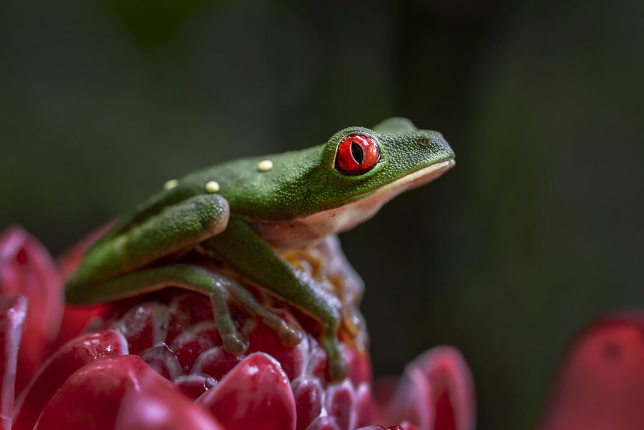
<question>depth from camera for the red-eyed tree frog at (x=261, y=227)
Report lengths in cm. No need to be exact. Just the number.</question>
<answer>11</answer>
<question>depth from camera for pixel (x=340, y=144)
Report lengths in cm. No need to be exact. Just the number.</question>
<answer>10</answer>
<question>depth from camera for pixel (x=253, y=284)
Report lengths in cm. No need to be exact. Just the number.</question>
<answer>11</answer>
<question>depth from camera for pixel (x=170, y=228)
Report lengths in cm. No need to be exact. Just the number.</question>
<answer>10</answer>
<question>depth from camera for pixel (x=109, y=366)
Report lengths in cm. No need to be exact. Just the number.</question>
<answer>9</answer>
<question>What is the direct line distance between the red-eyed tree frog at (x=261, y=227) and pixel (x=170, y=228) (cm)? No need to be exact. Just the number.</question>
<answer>1</answer>
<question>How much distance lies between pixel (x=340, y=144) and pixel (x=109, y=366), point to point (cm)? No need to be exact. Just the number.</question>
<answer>4</answer>
